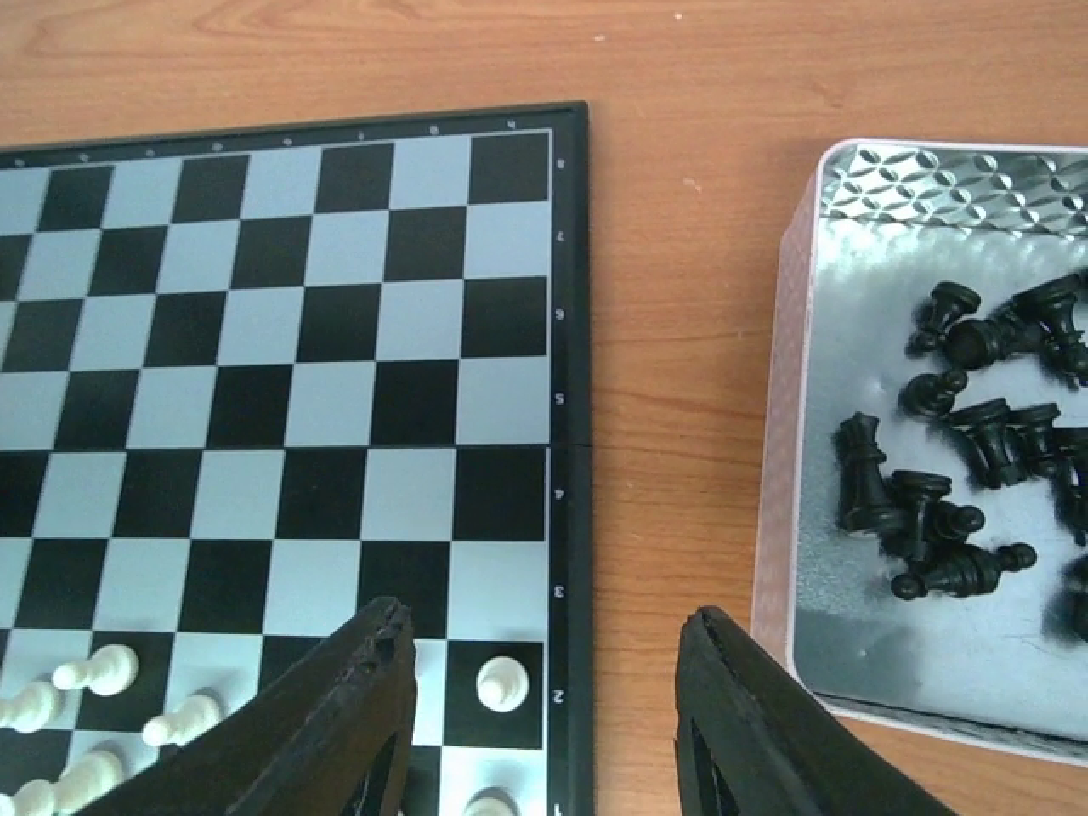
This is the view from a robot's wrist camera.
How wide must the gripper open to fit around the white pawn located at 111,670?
The width of the white pawn located at 111,670 is 0.014 metres.

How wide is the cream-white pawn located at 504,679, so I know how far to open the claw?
Width-wise, the cream-white pawn located at 504,679 comes in at 0.016 metres.

